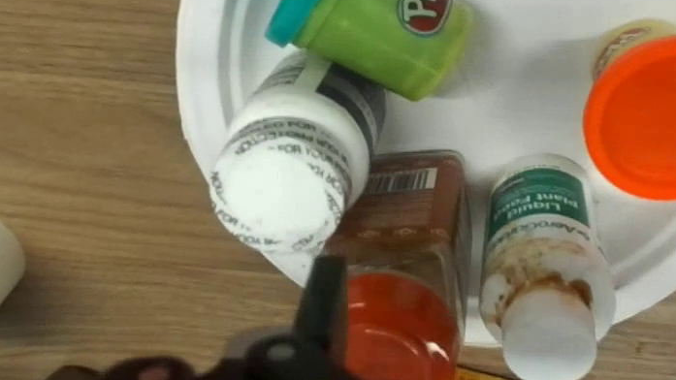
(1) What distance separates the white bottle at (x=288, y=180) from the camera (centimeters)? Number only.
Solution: 20.0
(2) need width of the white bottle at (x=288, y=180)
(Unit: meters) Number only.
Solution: 0.044
